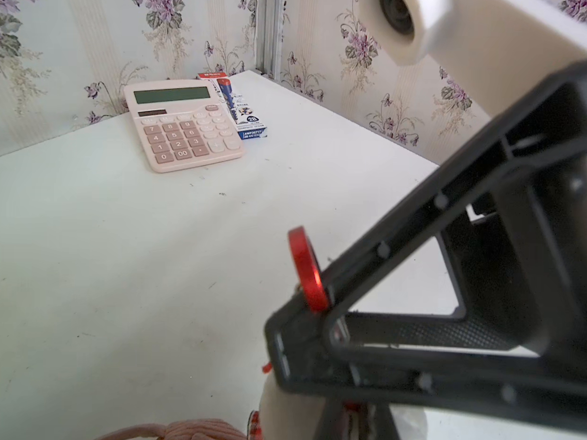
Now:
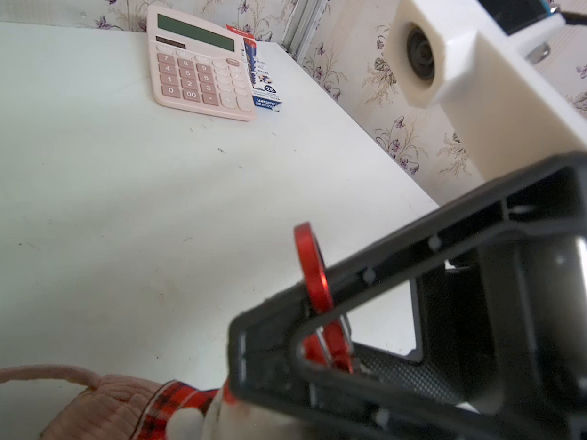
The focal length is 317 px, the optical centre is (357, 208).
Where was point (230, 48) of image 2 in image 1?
[206, 95]
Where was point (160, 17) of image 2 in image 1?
[136, 93]
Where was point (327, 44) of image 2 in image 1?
[296, 51]
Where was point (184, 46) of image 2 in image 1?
[164, 111]
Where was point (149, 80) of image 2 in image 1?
[144, 153]
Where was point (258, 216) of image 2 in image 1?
[270, 243]
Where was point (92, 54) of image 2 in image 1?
[91, 150]
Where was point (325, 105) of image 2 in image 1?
[310, 111]
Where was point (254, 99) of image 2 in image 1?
[240, 134]
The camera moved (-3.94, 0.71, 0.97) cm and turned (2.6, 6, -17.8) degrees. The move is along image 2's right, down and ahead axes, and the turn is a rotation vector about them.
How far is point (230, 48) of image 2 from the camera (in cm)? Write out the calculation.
Same point in image 1: (206, 95)
Lens distortion: small, but non-square pixels can throw off triangulation
Depth ≈ 46.3 cm
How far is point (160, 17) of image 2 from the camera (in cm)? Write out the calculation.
Same point in image 1: (136, 93)
Lens distortion: small, but non-square pixels can throw off triangulation
Depth ≈ 40.8 cm
